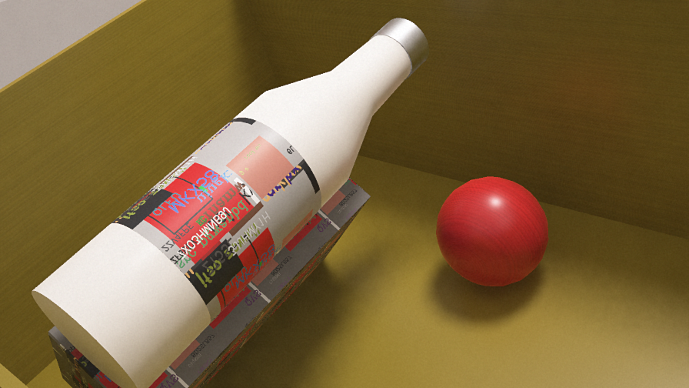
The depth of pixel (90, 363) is 31 centimeters.
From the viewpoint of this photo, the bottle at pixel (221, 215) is 29 centimeters away.
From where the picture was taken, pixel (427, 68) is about 44 centimeters away.
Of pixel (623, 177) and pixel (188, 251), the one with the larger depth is pixel (623, 177).
